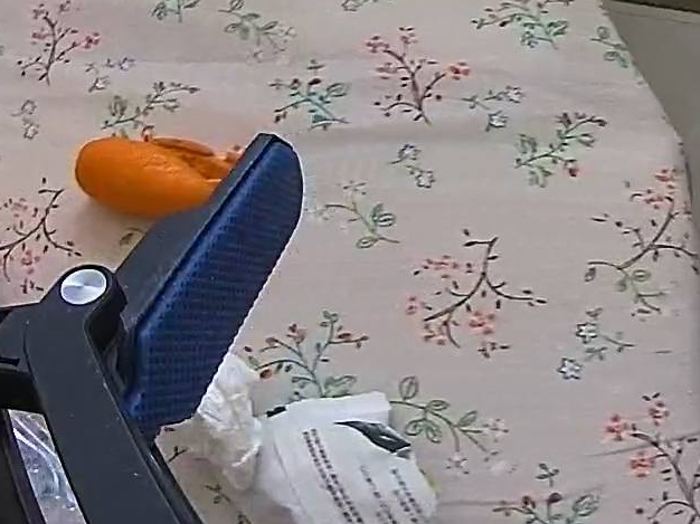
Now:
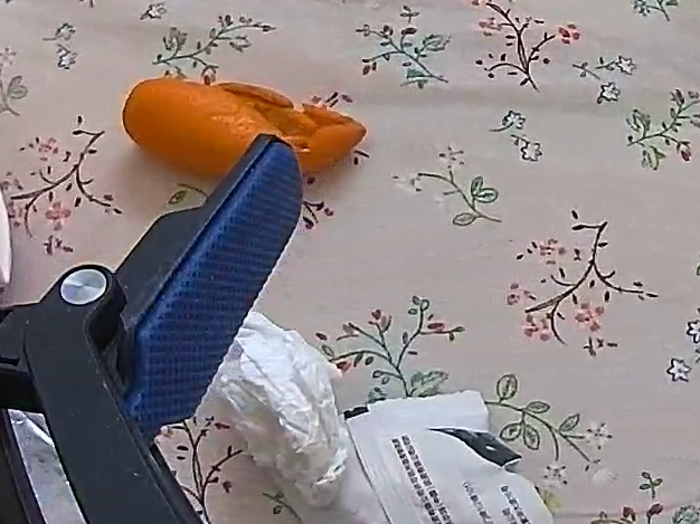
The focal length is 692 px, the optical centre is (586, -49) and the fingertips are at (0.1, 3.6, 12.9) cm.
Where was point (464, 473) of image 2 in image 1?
[360, 458]
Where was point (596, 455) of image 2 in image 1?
[494, 447]
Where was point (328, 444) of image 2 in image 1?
[241, 432]
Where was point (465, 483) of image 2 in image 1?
[361, 467]
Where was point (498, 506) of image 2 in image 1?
[389, 487]
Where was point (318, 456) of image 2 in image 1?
[232, 441]
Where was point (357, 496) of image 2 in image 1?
[272, 480]
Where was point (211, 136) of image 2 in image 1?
[147, 184]
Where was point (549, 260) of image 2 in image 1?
[443, 274]
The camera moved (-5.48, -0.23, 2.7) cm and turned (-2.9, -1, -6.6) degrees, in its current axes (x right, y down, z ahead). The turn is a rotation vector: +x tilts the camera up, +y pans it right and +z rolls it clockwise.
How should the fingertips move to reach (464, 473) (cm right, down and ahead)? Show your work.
Same point in image 1: (360, 458)
Lens distortion: too large to triangulate
Depth ~ 15.7 cm
Right of the camera ~ -3.5 cm
Down from the camera ~ 15.2 cm
Offset = (right, down, depth) - fingertips = (-3.5, 15.2, 15.7) - (0.1, 3.6, 12.9) = (-3.6, 11.6, 2.8) cm
Would the fingertips close on that exact spot? no
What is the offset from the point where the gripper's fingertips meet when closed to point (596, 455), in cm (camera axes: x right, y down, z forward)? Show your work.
Same point in image 1: (494, 447)
Lens distortion: too large to triangulate
Depth ~ 19.0 cm
Right of the camera ~ 0.4 cm
Down from the camera ~ 17.2 cm
Offset = (right, down, depth) - fingertips = (0.4, 17.2, 19.0) - (0.1, 3.6, 12.9) = (0.3, 13.6, 6.1) cm
Would the fingertips close on that exact spot? no
